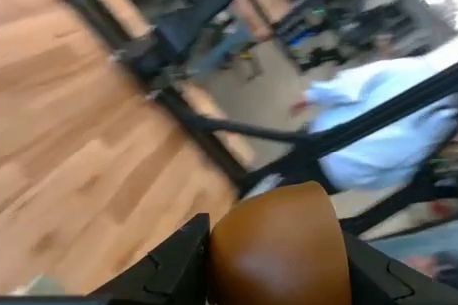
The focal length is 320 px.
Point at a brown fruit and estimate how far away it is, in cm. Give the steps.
Position in the image: (279, 264)
Edges: (209, 268), (348, 268)
Apparent size = 348 - 209 = 139 px
Physical size ≈ 3.7 cm
Depth = focal length · physical size / apparent size = 320 · 3.7 / 139 = 8.5 cm
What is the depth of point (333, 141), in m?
0.655
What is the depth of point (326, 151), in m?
0.669
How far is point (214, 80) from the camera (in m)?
2.658
